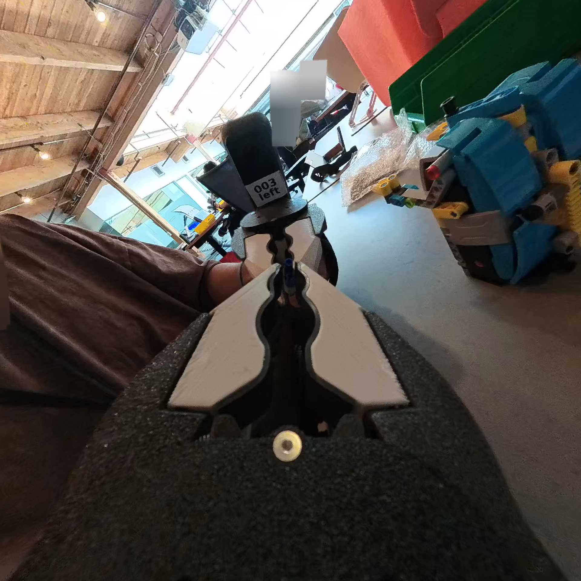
- pixel (253, 476)/pixel (292, 384) closer to camera: pixel (253, 476)
- pixel (477, 345) or pixel (1, 22) farther away: pixel (1, 22)
- pixel (353, 377) depth estimate: 7.0 cm
- depth excess of pixel (129, 124) over pixel (497, 484): 484.1 cm
